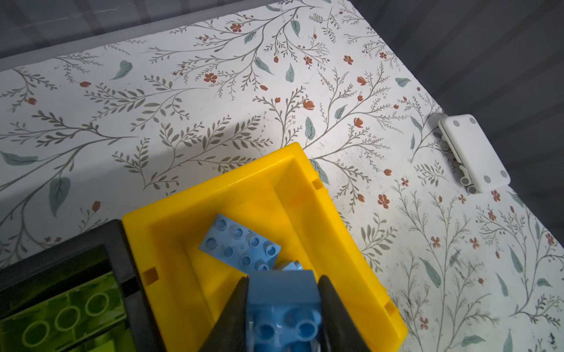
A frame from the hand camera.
Operator: What distance is the small blue brick seen at <238, 246> from the camera at (inches)? A rough figure will do. Format: JSON
Robot: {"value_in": 6}
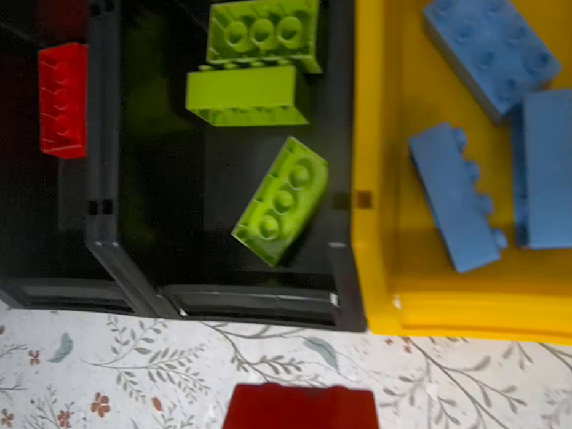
Operator: What distance is the green brick seen at <283, 204> from the camera at (inches)? A rough figure will do. Format: JSON
Robot: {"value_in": 9}
